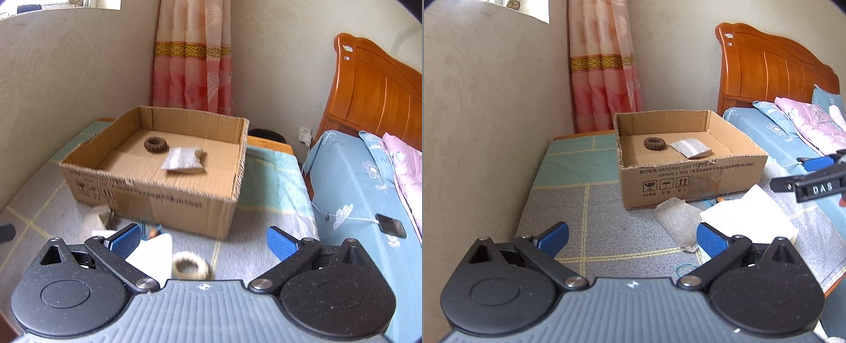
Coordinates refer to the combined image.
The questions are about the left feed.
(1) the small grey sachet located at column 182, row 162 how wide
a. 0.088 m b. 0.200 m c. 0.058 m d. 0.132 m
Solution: c
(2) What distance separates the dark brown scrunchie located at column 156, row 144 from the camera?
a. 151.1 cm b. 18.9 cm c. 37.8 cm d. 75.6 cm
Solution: c
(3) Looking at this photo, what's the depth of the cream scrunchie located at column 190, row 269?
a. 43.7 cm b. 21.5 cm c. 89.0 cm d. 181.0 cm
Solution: b
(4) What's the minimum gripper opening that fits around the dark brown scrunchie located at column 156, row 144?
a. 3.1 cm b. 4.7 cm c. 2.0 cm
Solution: b
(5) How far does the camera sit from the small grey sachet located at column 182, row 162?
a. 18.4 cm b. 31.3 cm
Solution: b
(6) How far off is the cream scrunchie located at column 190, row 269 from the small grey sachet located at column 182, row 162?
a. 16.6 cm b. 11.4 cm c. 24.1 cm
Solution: a
